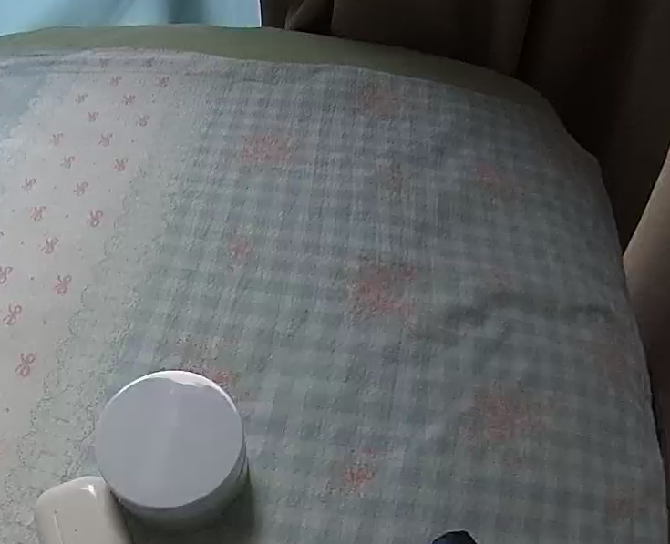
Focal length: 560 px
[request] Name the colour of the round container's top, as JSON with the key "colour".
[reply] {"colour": "white"}
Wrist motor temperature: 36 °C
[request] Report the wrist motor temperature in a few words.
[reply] 36 °C
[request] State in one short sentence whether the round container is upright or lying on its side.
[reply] The round container is upright.
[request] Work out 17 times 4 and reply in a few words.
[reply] It is 68
[request] Estimate the depth separation of the bow-print blanket at pixel (410, 264) relative to point (497, 487).
[reply] Roughly 0.091 meters
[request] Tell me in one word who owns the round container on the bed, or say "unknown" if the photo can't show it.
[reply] Unknown
